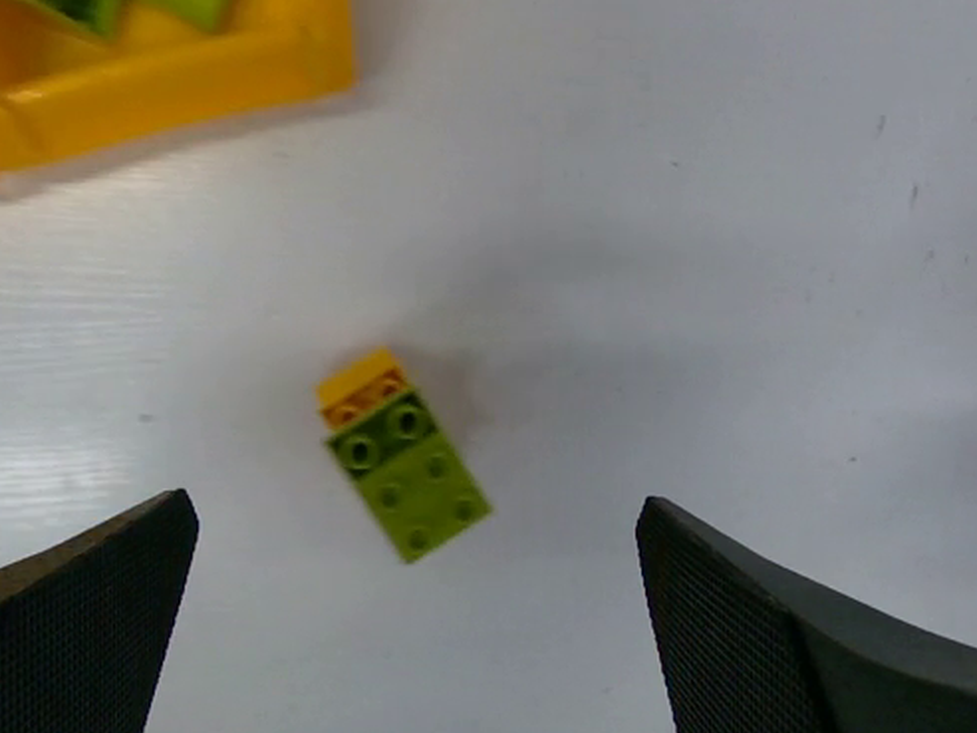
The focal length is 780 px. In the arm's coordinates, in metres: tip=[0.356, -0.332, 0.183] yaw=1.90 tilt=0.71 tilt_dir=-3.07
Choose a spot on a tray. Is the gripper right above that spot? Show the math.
Tray: at (207, 82)
Going straight down, the gripper lands at: (365, 418)
Offset right in the image: about -0.045 m
Offset up in the image: about 0.100 m
Image right, in the arm's axes = (cos(yaw), sin(yaw)) = (cos(1.90), sin(1.90)) = (-0.323, 0.946)
Image up, in the arm's axes = (-sin(yaw), cos(yaw)) = (-0.946, -0.323)
Move = offset right * image right + offset up * image up = -0.045 * (-0.323, 0.946) + 0.100 * (-0.946, -0.323) = (-0.080, -0.075) m
Target = tip + move = (0.356, -0.332) + (-0.080, -0.075) = (0.276, -0.407) m
Distance to move = sqrt((-0.080)^2 + (-0.075)^2) = 0.110 m
Lined up (within 0.02 m)? 0.110 >= 0.02, so no
